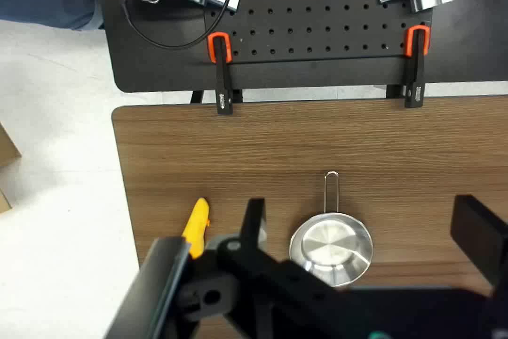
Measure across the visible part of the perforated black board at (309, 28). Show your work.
Actual size ≈ 26.9 cm
Endpoints: (227, 32), (428, 23)
Apparent size = sqrt((428 - 227)^2 + (32 - 23)^2) = 201 px
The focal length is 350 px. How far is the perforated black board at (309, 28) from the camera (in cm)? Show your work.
Distance from the camera = focal length * actual size / apparent size = 350 * 26.9 / 201 = 46.8 cm
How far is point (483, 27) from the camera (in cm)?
47.1
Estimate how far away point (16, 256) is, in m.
1.389
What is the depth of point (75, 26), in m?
0.879
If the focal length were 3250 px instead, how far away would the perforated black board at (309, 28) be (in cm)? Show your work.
Distance from the camera = focal length * actual size / apparent size = 3250 * 26.9 / 201 = 435.0 cm
